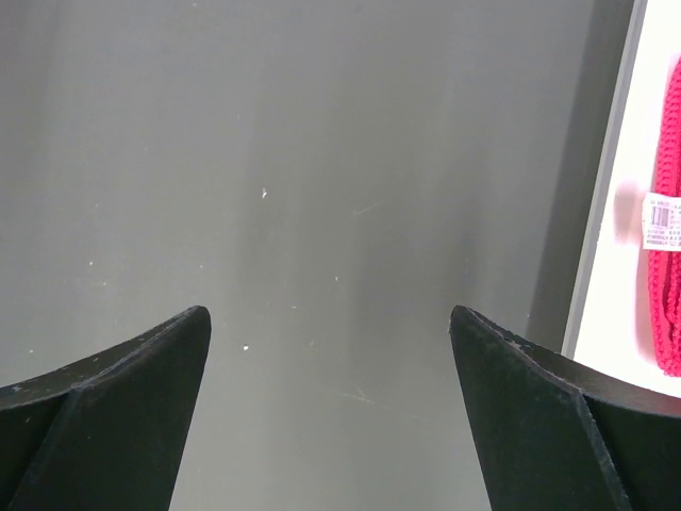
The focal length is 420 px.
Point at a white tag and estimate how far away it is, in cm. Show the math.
Position in the image: (661, 208)
Endpoints: (661, 195), (661, 250)
Span in the image = 250 - 195 = 55 px
True span ≈ 2.5 cm
Depth = focal length * true span / span in the image = 420 * 2.5 / 55 = 19.1 cm
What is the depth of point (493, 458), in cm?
10.9
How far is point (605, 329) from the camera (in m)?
0.195
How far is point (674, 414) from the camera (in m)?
0.059
